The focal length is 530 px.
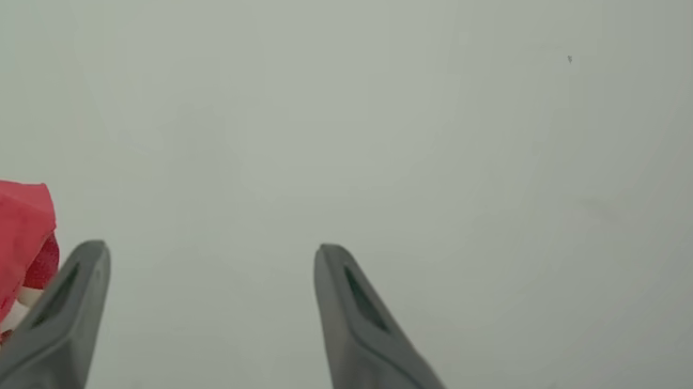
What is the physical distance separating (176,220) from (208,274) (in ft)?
0.28

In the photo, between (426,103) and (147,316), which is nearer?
(426,103)

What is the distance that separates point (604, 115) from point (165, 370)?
0.65m

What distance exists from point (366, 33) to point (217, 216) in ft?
0.95

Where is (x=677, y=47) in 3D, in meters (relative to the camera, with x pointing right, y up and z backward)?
(0.309, 0.139, -0.579)

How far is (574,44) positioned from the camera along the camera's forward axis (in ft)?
1.93

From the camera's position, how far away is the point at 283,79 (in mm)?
629

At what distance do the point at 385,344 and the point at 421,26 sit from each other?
0.56 m

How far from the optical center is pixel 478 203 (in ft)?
2.10

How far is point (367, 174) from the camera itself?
64.5cm

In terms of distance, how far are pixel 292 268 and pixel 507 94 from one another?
0.32 m

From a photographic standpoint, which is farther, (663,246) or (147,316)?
(147,316)

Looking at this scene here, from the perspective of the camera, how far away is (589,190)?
2.037 ft

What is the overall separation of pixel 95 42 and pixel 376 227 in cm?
43.4

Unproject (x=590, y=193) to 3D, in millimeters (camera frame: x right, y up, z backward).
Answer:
(252, -1, -622)

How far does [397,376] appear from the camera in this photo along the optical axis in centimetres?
7.9

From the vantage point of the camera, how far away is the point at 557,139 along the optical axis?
2.008 feet

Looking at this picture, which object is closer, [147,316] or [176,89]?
[176,89]

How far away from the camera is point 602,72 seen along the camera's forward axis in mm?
591

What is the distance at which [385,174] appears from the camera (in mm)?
643

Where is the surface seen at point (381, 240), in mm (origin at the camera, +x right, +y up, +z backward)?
(40, -57, -663)
